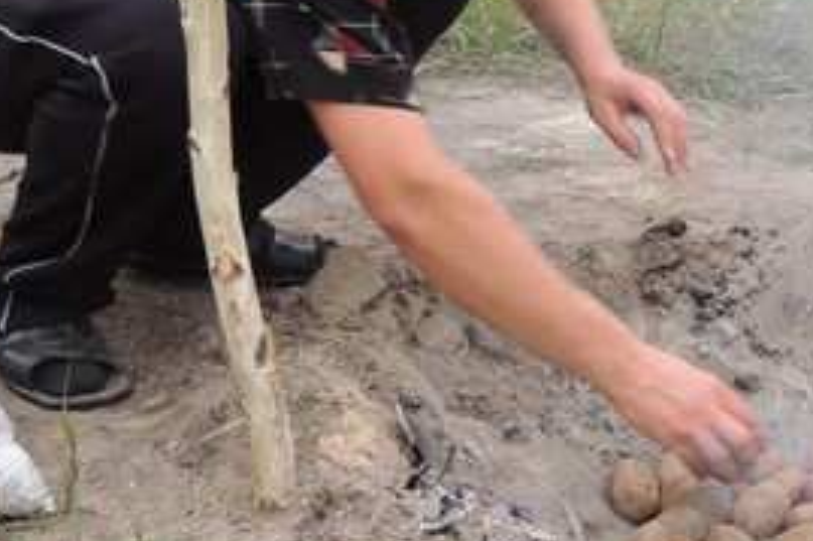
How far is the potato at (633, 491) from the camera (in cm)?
384.8
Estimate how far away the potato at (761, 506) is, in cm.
380.3
